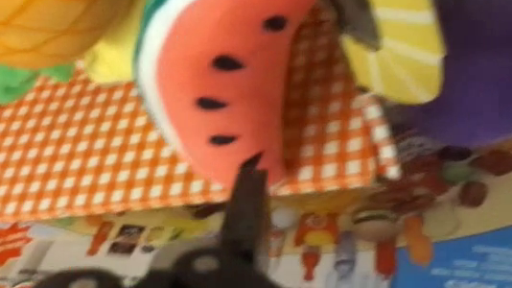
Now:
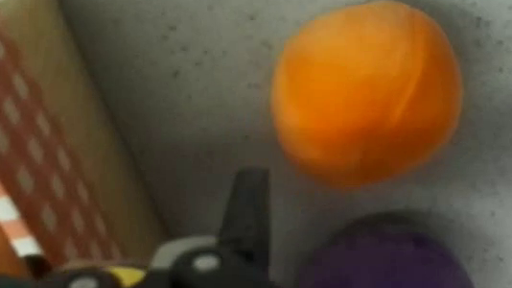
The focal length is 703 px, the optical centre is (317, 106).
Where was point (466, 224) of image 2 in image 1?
out of view
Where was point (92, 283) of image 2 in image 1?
on the gripper
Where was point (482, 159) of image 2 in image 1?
out of view
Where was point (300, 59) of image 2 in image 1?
out of view
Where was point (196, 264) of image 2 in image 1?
on the gripper
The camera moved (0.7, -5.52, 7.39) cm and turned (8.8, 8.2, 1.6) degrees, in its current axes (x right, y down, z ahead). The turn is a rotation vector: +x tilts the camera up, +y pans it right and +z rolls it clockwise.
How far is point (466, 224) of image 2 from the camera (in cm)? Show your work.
Match in image 1: out of view, so can't triangulate
Depth by eye: about 26.6 cm
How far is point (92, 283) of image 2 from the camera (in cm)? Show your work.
Match in image 1: it moves with the camera, so can't triangulate
Depth by eye: about 10.8 cm
